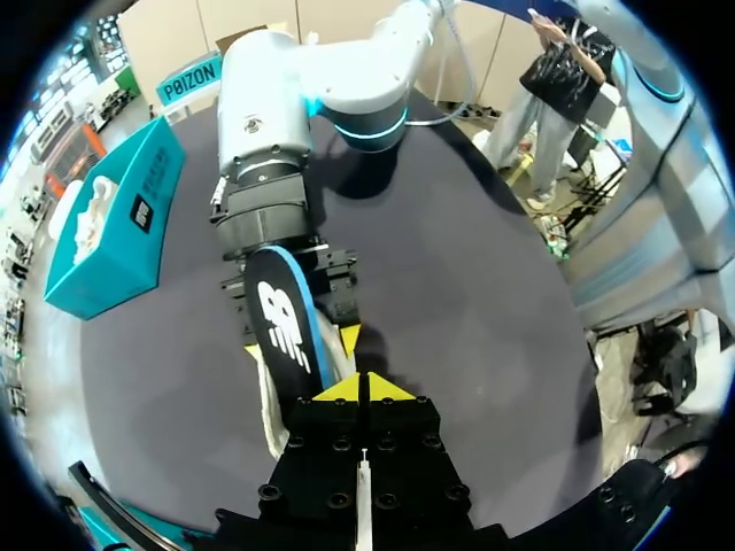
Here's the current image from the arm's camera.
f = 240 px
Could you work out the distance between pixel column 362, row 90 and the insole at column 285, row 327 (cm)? 21.4 cm
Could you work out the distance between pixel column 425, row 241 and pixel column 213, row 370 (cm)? 33.1 cm
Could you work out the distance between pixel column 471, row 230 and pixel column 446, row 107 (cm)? 226.2 cm
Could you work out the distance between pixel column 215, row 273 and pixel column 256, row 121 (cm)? 22.4 cm
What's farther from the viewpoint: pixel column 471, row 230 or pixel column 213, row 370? pixel column 471, row 230
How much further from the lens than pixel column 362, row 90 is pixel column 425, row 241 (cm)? 15.0 cm
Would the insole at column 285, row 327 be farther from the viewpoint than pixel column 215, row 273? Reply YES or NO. NO
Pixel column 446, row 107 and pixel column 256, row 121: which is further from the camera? pixel column 446, row 107
